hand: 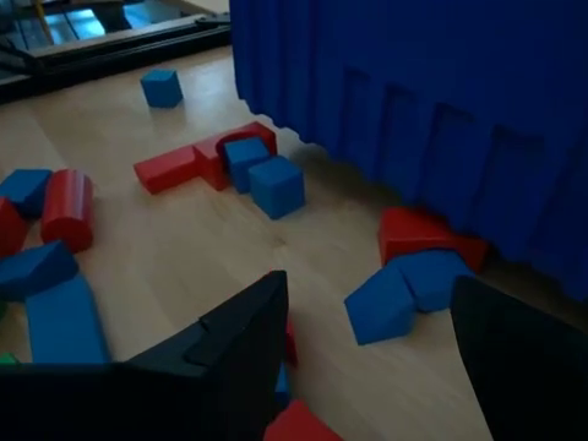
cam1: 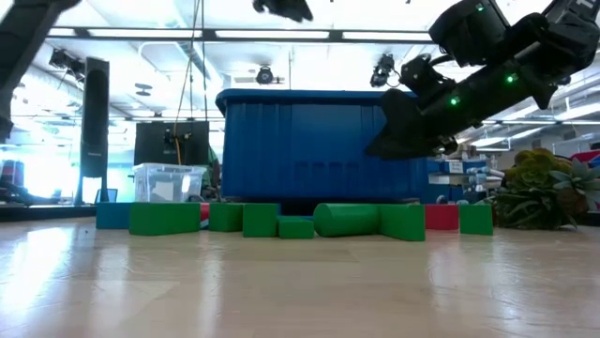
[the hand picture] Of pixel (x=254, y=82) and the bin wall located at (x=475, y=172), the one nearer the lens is the bin wall located at (x=475, y=172).
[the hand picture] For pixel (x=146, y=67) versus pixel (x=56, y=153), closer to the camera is pixel (x=56, y=153).
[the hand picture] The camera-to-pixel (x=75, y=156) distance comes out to 378 millimetres.
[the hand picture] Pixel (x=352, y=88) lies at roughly 231 millimetres from the camera.
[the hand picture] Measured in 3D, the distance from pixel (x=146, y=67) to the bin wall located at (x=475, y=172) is 490 millimetres.
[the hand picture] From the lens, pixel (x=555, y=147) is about 149 millimetres away.
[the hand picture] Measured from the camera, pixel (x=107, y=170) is 357 millimetres away.
